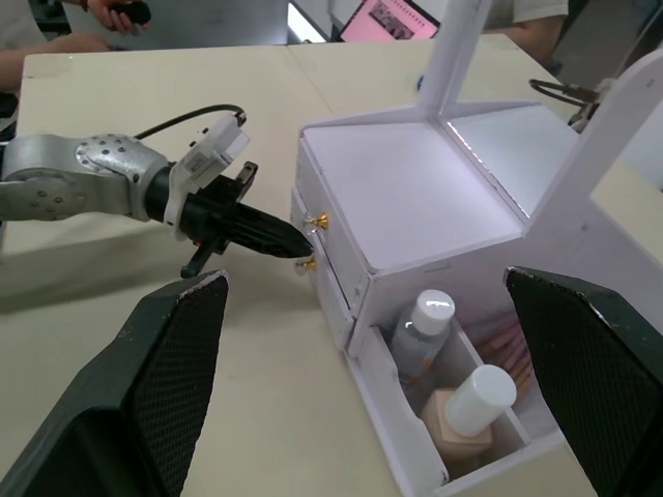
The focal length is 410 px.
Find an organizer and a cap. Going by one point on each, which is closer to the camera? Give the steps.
Organizer: pixel (438, 194), depth: about 31.1 cm
Cap: pixel (487, 393), depth: about 21.9 cm
Depths: 21.9 < 31.1
Answer: cap
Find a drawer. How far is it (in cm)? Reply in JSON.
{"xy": [346, 263], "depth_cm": 28.3}
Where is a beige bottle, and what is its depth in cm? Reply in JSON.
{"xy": [459, 416], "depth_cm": 23.7}
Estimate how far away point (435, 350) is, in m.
0.27
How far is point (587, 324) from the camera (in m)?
0.07
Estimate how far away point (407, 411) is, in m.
0.26
